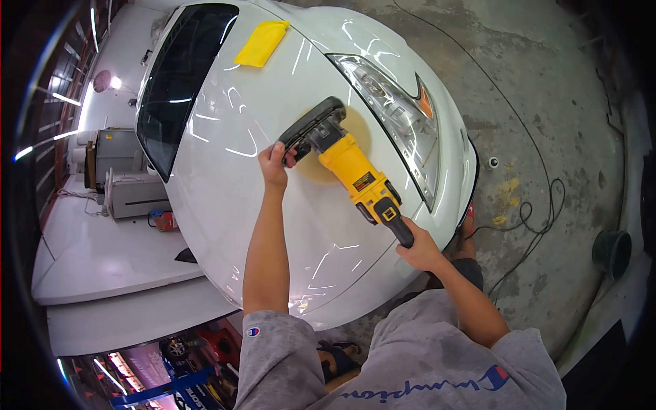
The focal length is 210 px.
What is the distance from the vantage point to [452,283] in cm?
35.6

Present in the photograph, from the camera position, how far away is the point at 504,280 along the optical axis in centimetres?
92.7

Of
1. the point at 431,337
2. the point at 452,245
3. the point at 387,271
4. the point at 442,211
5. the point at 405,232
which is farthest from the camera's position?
the point at 452,245

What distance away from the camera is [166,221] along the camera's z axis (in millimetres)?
2350

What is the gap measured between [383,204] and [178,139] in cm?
132.2

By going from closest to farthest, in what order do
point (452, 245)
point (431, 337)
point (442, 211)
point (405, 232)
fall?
point (431, 337) < point (405, 232) < point (442, 211) < point (452, 245)

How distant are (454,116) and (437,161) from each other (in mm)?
201

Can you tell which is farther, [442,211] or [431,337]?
[442,211]

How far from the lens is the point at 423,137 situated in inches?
24.54

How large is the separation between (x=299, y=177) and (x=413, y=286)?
1040 millimetres

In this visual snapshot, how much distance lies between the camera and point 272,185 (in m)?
0.404

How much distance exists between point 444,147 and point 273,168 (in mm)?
532

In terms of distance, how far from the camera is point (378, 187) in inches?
16.63

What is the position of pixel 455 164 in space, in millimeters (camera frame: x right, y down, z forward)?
(406, -135, 638)

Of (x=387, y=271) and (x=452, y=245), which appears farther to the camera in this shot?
(x=452, y=245)

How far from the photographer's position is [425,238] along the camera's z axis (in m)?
0.426

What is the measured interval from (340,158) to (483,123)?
3.776ft

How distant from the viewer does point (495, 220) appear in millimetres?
1012

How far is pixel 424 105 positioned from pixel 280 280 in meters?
0.586

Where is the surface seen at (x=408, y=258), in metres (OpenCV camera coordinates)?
(0.151, 0.117, 0.424)

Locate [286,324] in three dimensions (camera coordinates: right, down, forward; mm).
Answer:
(-71, 166, 250)

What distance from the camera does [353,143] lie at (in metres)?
0.419

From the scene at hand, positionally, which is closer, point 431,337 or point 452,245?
point 431,337
